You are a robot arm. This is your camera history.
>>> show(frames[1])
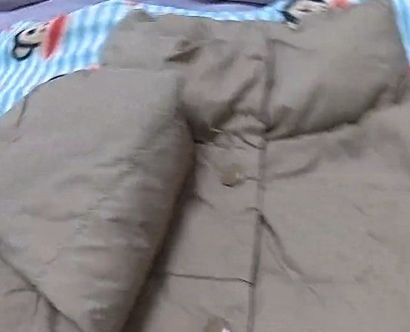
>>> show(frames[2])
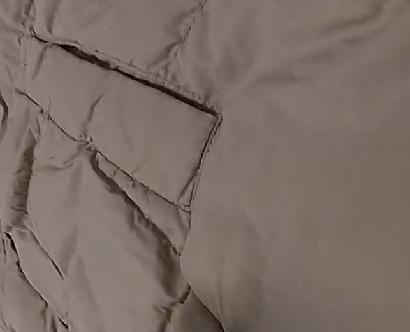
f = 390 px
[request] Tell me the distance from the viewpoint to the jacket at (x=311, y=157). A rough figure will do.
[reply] 9 cm
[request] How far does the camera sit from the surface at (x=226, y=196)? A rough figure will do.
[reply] 11 cm
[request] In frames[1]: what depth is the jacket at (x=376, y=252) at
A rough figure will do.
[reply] 20 cm
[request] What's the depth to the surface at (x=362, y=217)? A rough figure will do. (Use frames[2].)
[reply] 8 cm
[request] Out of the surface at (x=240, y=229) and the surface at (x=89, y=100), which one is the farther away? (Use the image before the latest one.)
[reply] The surface at (x=89, y=100)
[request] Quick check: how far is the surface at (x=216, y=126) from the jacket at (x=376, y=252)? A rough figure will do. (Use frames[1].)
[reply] 13 cm
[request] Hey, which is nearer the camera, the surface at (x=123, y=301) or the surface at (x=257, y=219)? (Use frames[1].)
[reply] The surface at (x=123, y=301)
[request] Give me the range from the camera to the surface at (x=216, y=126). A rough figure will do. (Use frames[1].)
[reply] 26 cm
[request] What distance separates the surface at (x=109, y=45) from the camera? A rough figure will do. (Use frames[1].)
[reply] 30 cm
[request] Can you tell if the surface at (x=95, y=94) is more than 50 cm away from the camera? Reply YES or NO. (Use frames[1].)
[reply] NO
